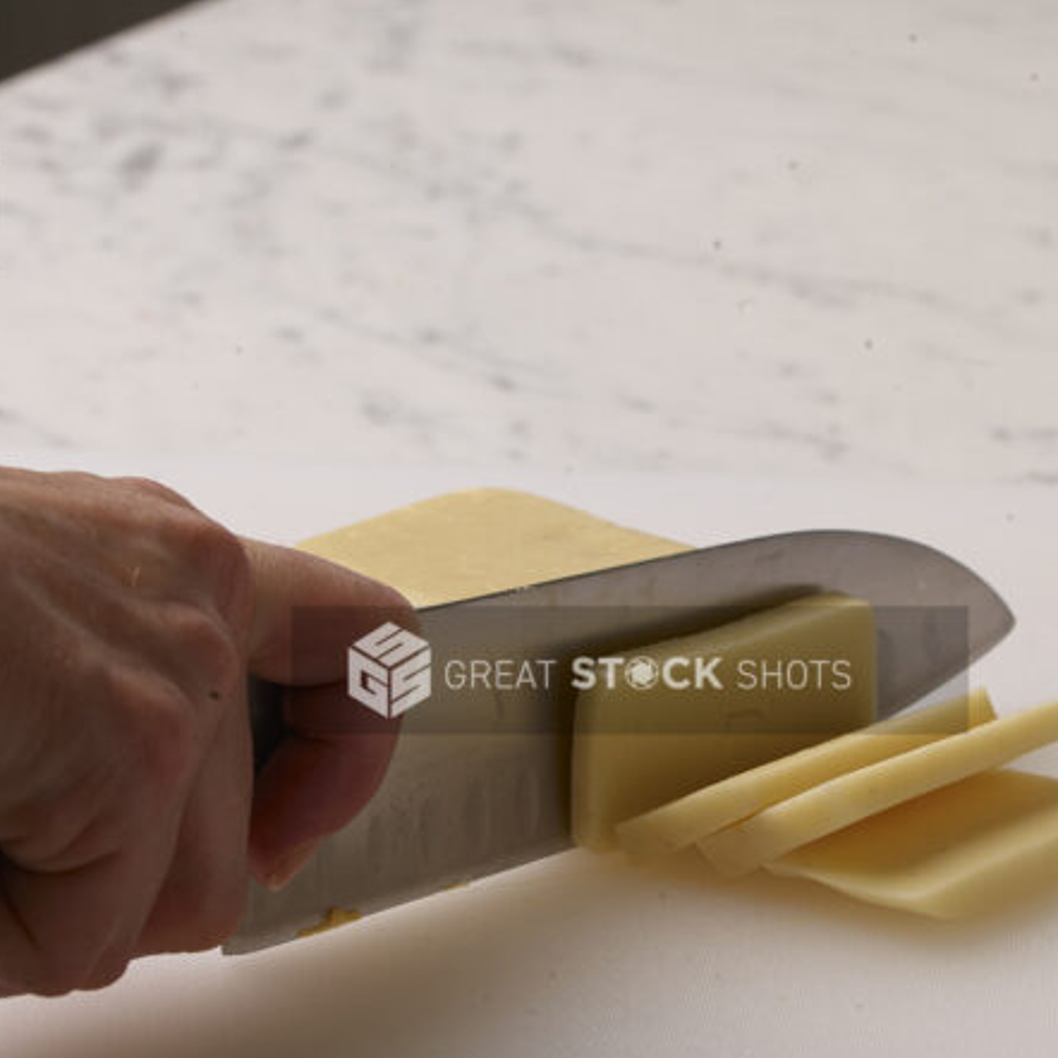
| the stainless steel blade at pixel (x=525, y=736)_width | 5.1 cm |
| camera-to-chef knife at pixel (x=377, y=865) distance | 75.5 cm |
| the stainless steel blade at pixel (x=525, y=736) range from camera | 76.8 cm |
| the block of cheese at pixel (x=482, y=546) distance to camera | 83.0 cm |
